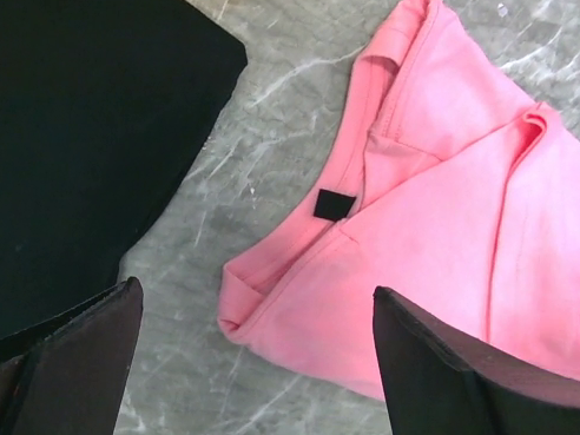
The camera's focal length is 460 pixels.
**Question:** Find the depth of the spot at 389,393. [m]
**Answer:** 0.127

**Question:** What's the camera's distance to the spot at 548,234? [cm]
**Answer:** 29.3

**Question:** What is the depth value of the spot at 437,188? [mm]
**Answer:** 272

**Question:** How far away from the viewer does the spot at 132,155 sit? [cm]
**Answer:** 21.3

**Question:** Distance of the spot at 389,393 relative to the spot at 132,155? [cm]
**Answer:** 15.3

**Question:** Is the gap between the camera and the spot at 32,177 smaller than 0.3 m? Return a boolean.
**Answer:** True

